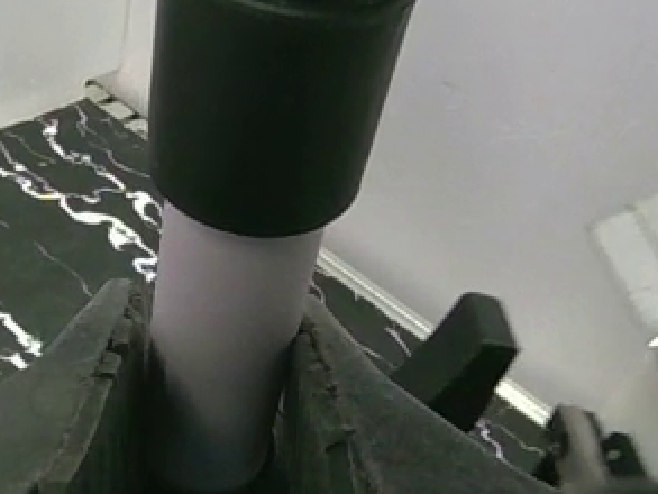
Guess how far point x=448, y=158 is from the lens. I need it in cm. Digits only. 68.5
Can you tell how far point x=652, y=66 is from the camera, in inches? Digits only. 23.0
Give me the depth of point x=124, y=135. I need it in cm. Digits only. 76.6
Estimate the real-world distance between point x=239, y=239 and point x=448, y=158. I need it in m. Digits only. 0.584
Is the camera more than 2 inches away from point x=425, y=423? yep
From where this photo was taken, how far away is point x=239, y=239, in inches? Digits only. 4.4
